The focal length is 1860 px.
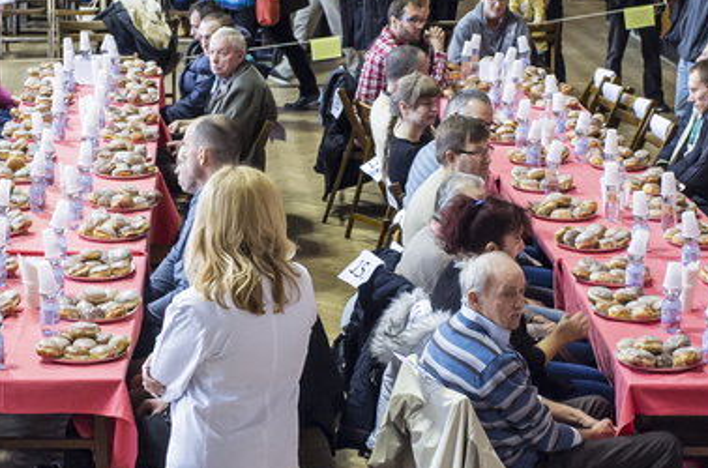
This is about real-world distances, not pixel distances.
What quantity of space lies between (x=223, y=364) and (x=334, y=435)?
2000mm

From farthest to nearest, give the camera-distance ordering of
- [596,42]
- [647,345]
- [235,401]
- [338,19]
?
[596,42] → [338,19] → [647,345] → [235,401]

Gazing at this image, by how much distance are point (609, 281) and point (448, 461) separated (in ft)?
5.42

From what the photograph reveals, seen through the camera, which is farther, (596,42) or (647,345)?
(596,42)

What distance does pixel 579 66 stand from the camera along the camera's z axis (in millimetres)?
16476

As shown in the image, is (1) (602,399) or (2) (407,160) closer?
(1) (602,399)

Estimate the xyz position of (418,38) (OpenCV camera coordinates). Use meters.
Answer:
(0.37, -1.11, 10.59)

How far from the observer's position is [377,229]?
10847mm

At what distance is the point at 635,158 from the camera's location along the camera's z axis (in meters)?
9.33

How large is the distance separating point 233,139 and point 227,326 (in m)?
2.32

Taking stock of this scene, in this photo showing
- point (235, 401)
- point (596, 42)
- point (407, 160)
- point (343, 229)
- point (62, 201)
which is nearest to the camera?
point (235, 401)

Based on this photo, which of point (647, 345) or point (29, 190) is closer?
point (647, 345)

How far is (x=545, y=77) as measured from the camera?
1100cm

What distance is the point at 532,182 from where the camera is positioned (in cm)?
872

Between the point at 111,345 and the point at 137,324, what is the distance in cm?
34

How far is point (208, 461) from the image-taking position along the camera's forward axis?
16.1 feet

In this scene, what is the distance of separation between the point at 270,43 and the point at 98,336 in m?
8.09

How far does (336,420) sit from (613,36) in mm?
8499

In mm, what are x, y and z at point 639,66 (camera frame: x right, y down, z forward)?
(2578, -1513, 16724)

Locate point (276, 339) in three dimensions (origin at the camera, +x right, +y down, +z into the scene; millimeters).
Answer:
(-203, 277, 4868)

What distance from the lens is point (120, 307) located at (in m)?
6.65

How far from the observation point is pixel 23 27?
18023 millimetres

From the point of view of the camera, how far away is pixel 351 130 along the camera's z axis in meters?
11.1
